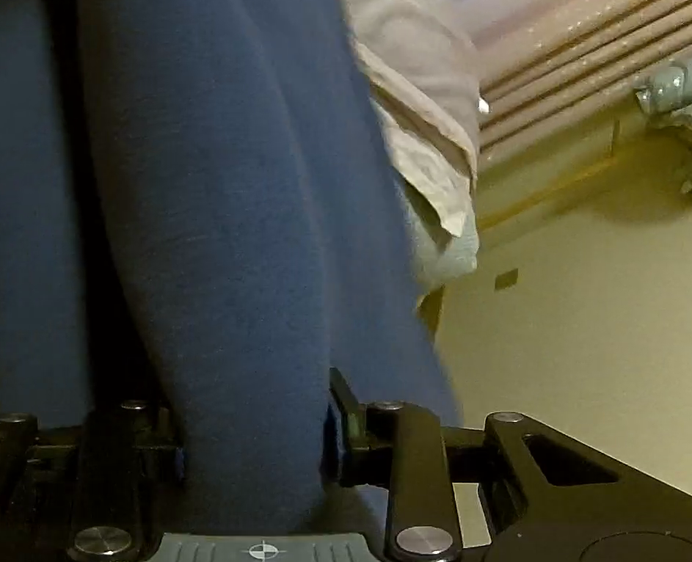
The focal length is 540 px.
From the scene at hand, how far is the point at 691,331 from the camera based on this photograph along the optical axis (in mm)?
1237

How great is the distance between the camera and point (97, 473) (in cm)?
6.7

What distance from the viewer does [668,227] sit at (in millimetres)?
1549

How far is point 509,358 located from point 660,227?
0.67 m

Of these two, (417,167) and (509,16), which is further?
(509,16)

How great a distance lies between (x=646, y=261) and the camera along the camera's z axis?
1.53m

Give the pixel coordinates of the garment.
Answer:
[206,147]

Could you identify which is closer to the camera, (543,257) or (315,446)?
(315,446)

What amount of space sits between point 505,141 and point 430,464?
1.88 m

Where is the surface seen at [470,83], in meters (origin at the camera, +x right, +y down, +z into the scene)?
(0.194, -0.291, 0.764)

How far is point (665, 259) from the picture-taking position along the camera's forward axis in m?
1.47

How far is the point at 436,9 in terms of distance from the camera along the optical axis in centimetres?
79.1

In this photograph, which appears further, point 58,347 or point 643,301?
point 643,301

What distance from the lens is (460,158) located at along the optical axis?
0.69 metres

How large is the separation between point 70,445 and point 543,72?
183.1cm

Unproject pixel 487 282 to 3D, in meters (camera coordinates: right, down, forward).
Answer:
(0.537, 0.007, 2.006)

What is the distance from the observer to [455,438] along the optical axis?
0.307ft

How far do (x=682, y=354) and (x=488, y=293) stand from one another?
2.770 feet
